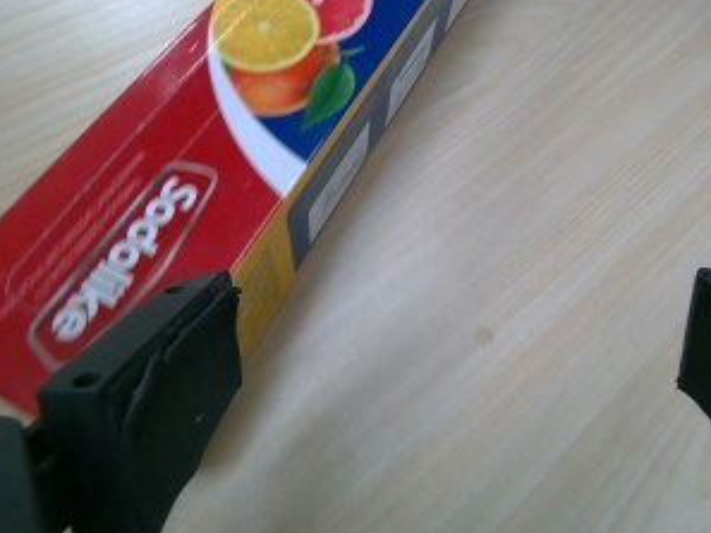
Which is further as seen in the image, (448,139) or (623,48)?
(623,48)

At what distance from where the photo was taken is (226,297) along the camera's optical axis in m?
0.090

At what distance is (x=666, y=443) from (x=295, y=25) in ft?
0.570

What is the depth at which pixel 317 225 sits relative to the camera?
17.1cm

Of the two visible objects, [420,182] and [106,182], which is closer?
[106,182]

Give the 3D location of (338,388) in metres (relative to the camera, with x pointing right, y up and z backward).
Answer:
(-0.005, -0.038, -0.163)

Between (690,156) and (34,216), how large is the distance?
23.2 cm

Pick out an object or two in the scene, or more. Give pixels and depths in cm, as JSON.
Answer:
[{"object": "plastic wrap box", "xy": [202, 154], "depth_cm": 13.6}]

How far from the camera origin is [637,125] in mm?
210

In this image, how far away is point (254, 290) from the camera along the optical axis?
13.5 cm

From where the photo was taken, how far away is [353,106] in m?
0.145

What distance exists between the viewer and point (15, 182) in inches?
7.29

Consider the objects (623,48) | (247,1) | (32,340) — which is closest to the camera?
(32,340)

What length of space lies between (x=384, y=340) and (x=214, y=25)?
0.106 m

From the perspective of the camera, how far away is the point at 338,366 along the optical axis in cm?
16.6

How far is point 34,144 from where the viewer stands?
19.1 centimetres

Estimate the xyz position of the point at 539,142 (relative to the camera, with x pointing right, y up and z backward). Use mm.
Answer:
(75, 50, -203)

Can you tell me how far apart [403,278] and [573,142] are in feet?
0.311
